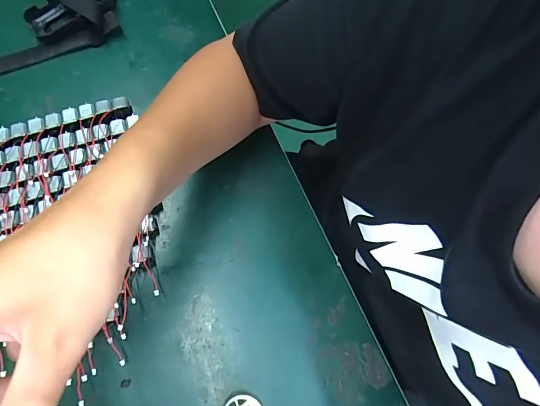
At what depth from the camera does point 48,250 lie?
157 millimetres

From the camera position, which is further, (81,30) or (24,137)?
(81,30)

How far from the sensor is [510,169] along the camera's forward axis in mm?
192

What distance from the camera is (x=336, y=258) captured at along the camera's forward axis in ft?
1.33

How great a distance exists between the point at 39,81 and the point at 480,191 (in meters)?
0.48

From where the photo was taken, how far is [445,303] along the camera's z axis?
23.7cm

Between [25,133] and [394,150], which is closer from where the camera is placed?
[394,150]

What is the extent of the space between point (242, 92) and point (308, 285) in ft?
0.70

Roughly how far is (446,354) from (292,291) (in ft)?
0.49

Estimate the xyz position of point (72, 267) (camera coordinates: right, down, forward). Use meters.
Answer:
(-0.093, 0.030, 0.160)

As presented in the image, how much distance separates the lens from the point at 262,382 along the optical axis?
0.36 meters

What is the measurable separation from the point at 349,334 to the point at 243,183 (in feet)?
0.64

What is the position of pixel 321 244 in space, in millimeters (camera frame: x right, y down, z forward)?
(56, 46, 409)

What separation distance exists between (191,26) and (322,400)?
463 millimetres

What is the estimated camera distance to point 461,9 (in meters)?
0.19

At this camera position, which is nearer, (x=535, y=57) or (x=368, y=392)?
(x=535, y=57)

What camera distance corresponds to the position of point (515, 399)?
0.761ft

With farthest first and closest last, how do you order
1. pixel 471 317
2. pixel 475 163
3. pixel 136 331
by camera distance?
pixel 136 331
pixel 471 317
pixel 475 163

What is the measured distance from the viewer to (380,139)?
262 mm

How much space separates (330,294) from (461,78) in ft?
0.84

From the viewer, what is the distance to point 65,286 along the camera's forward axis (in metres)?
0.16

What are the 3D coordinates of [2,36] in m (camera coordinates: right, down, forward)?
(-0.352, -0.219, 0.424)

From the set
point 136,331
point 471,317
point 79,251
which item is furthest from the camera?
point 136,331
